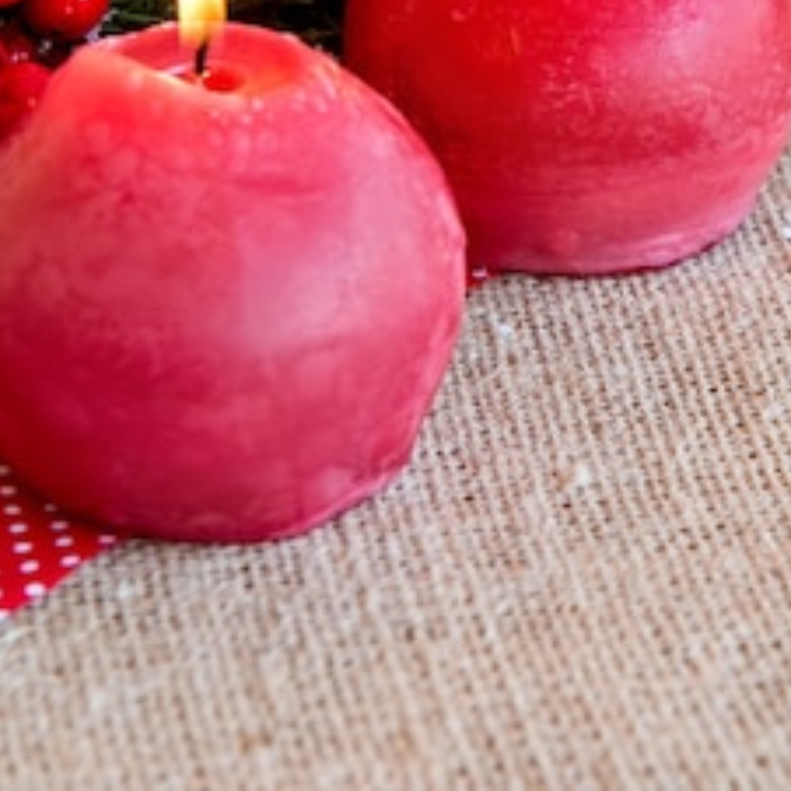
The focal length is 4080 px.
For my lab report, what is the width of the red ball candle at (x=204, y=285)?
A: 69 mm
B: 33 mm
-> A
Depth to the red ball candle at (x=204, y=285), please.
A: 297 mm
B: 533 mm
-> B
